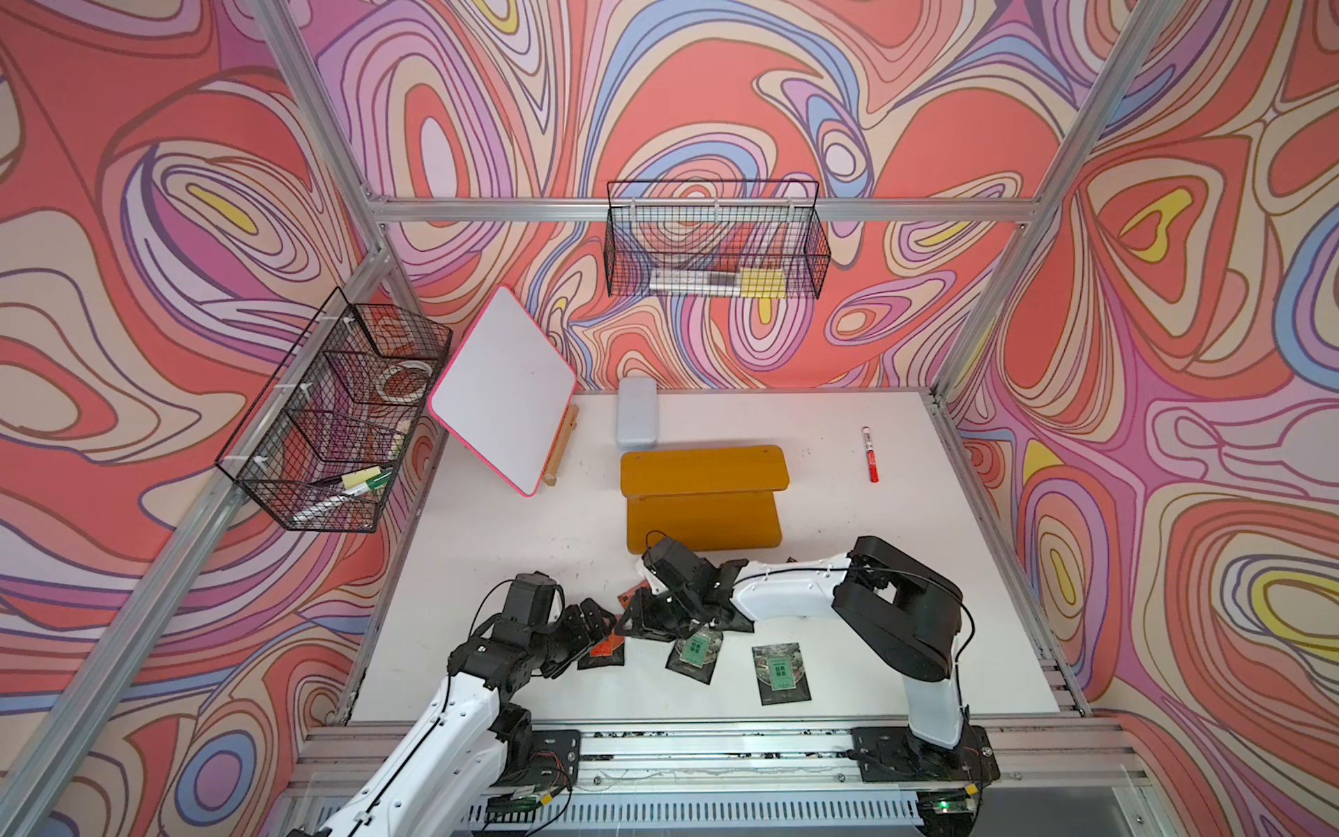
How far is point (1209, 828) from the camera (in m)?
0.647
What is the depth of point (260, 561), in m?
0.695
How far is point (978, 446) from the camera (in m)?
1.124
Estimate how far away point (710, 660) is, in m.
0.836
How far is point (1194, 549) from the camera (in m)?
0.655
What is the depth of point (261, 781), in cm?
68.9
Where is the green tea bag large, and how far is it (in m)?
(780, 675), 0.821 m
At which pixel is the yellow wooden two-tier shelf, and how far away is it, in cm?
(710, 499), 102.7 cm
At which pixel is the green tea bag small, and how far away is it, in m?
(695, 657), 0.836 m
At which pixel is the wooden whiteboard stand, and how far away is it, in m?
(570, 424), 1.093 m
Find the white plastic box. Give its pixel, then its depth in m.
(637, 395), 1.195 m
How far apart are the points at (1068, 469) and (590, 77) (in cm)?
99.9
